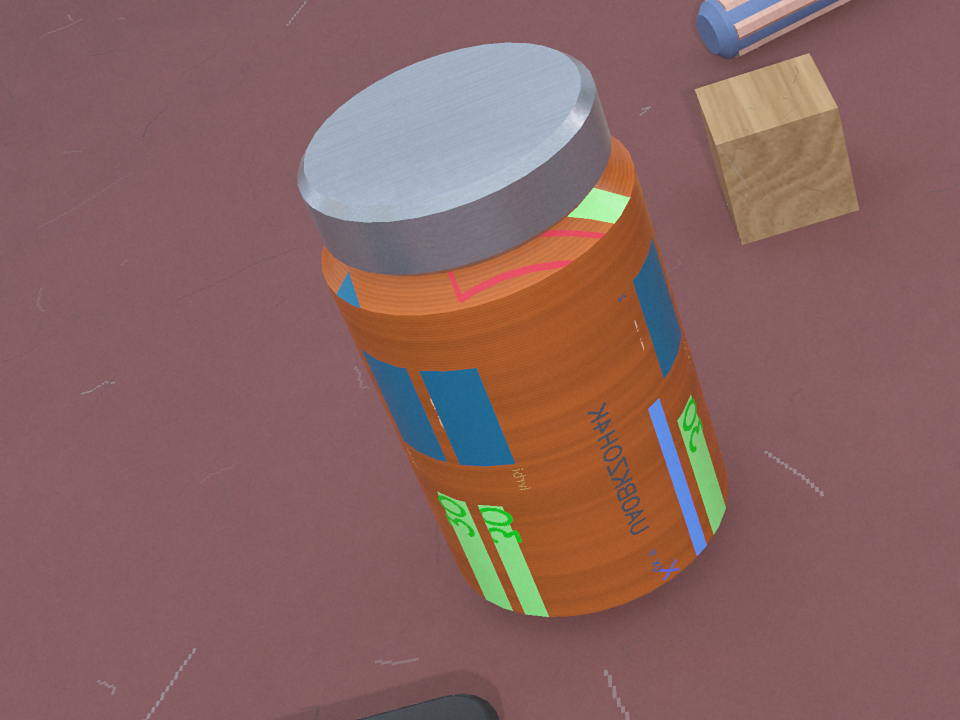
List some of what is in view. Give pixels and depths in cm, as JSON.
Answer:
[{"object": "block", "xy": [778, 148], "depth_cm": 38.6}]

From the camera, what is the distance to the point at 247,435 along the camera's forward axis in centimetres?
40.5

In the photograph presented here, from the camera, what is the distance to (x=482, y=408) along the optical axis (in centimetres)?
28.0

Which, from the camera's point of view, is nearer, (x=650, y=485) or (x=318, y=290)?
(x=650, y=485)

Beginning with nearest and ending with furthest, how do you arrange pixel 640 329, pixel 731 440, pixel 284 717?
pixel 640 329
pixel 284 717
pixel 731 440

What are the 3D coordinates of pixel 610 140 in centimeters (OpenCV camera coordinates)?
(2.3, -3.9, 28.0)

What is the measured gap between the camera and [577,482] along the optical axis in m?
0.291

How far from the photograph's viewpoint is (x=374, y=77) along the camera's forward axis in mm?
547

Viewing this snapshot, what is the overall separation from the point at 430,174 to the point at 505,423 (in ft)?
0.156

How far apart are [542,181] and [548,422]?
4.6 centimetres

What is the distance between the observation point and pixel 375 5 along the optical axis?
0.596 m

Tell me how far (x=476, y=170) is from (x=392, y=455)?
0.435 feet

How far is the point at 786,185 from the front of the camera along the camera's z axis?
392 mm

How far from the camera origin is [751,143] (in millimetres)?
384

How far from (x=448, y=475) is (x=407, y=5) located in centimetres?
32.8

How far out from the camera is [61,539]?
39.6cm

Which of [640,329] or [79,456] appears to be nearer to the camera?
[640,329]

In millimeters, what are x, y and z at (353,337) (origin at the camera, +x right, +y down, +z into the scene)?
(-23, -4, 292)
